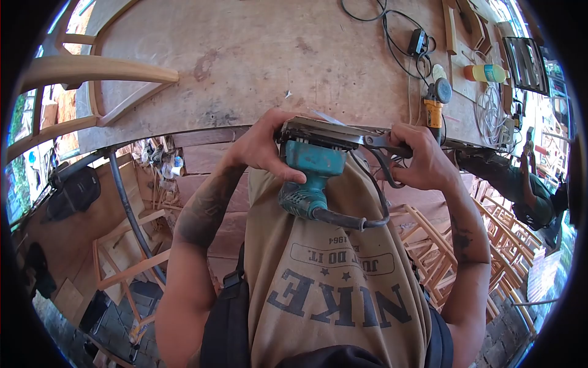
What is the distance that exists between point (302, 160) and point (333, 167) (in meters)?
0.045

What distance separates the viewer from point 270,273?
20.1 cm

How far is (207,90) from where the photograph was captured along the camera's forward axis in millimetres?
480

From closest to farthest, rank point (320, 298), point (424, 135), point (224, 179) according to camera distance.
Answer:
point (320, 298) < point (424, 135) < point (224, 179)

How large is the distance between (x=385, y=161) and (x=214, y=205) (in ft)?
0.964

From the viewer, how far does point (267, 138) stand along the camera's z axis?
0.837 feet

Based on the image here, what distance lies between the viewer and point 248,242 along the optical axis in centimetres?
26.8

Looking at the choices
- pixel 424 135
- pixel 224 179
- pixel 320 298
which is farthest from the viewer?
pixel 224 179

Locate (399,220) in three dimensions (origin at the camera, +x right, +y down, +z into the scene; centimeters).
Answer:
(103.1, 38.8, 164.0)

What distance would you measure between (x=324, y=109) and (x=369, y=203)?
360 millimetres

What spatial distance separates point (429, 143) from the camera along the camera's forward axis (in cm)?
22.3

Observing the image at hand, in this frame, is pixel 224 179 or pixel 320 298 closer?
pixel 320 298

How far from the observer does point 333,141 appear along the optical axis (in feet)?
0.810

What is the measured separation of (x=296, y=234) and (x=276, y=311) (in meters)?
0.119

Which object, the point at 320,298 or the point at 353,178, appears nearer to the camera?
the point at 320,298

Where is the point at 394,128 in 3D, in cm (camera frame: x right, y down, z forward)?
(15.4, -8.2, 25.8)

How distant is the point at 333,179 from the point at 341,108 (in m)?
0.306

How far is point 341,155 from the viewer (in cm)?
25.4

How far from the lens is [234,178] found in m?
0.315

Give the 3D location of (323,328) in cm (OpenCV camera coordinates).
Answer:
(2.8, 15.0, 14.7)

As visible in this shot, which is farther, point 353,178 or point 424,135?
point 353,178

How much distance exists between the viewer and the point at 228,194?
33.1 cm

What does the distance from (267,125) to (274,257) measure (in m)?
0.177
